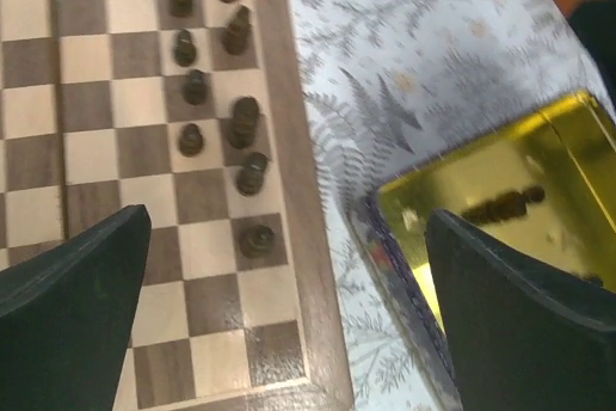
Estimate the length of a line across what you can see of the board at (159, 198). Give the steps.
Physical size ≈ 14.3 cm
Opposite edges: (67, 214), (314, 173)
Apparent size = sqrt((314 - 67)^2 + (214 - 173)^2) = 250 px
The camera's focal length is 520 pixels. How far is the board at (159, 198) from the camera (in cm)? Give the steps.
Distance from the camera = focal length * physical size / apparent size = 520 * 14.3 / 250 = 29.7 cm
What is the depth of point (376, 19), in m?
0.379
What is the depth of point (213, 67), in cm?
32.0
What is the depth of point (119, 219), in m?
0.128
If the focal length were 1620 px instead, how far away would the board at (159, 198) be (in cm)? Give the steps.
Distance from the camera = focal length * physical size / apparent size = 1620 * 14.3 / 250 = 92.7 cm
